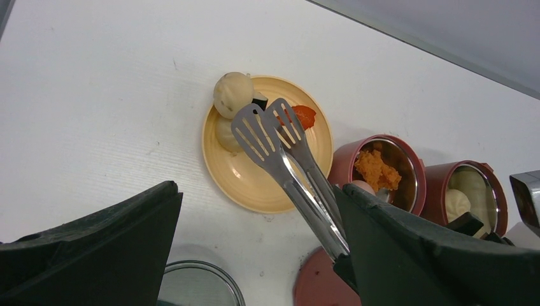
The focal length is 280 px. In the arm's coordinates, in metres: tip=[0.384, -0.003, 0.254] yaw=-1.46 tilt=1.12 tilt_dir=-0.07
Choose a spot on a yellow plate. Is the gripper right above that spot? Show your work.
Yellow plate: at (248, 185)
Spot straight below the gripper: (200, 202)
Offset right in the picture ≈ 0.065 m
Offset up in the picture ≈ 0.026 m
Picture right, in the arm's axes = (cos(yaw), sin(yaw)) = (cos(-1.46), sin(-1.46)) = (0.111, -0.994)
Picture up, in the arm's axes = (-sin(yaw), cos(yaw)) = (0.994, 0.111)
Move = offset right · picture right + offset up · picture up = 0.065 · (0.111, -0.994) + 0.026 · (0.994, 0.111) = (0.033, -0.062) m
Target = tip + move = (0.384, -0.003) + (0.033, -0.062) = (0.417, -0.065) m
Distance to move = √(0.033² + (-0.062)²) = 0.070 m
Lined up (within 0.02 m)? 0.070 ≥ 0.02, so no
